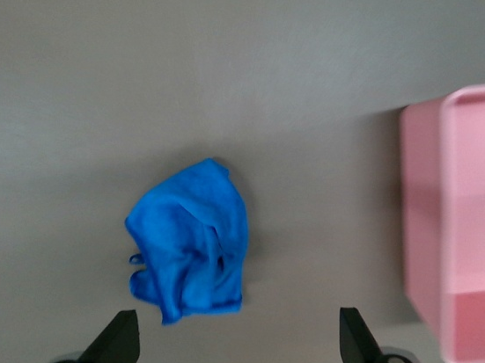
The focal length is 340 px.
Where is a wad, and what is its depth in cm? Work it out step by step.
Position in the image: (189, 246)
Endpoints: (183, 171), (193, 314)
Size in pixels = √((193 - 183)² + (314 - 171)²) = 143 px
Actual size ≈ 14.5 cm
Depth = focal length · actual size / size in pixels = 340 · 14.5 / 143 = 34.5 cm
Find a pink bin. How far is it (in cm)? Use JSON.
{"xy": [480, 243], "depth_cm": 37.2}
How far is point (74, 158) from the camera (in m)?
0.346
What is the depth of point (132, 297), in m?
0.380
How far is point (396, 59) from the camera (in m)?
0.330
